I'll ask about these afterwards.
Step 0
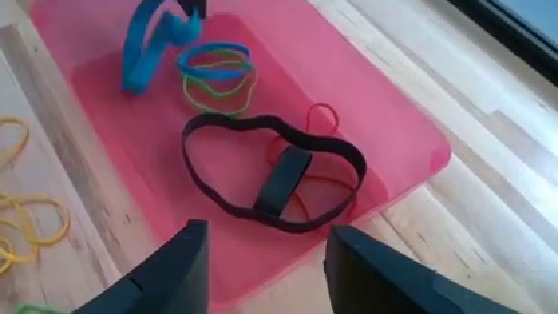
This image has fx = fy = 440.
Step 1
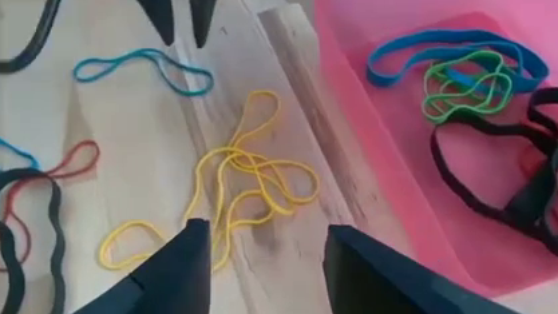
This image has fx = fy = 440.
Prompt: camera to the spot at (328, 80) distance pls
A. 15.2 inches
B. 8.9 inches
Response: A.

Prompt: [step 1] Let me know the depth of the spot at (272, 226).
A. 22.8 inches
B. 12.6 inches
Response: B.

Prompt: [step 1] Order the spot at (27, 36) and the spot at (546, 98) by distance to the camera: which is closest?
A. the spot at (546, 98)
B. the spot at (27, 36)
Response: A.

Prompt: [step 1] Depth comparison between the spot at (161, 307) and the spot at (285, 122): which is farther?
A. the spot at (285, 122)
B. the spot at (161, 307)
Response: A.

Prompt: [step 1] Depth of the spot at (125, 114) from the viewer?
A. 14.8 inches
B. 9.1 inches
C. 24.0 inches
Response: A.

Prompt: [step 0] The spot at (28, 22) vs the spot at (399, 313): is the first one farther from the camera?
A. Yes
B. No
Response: A.

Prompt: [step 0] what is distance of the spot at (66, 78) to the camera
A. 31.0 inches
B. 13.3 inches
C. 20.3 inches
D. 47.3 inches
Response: B.

